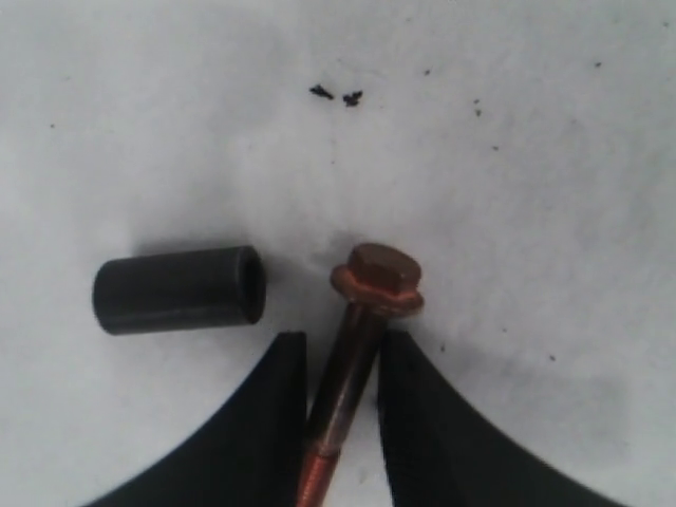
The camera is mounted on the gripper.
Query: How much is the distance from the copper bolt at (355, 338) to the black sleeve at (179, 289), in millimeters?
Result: I'd say 37 millimeters.
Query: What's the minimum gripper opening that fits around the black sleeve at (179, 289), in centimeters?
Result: 1.7 centimeters, roughly.
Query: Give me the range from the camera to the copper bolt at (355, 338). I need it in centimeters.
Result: The copper bolt at (355, 338) sits about 10.5 centimeters away.
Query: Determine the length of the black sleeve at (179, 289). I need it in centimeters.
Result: It measures roughly 3.6 centimeters.
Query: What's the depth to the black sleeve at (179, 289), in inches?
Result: Depth: 4.2 inches.
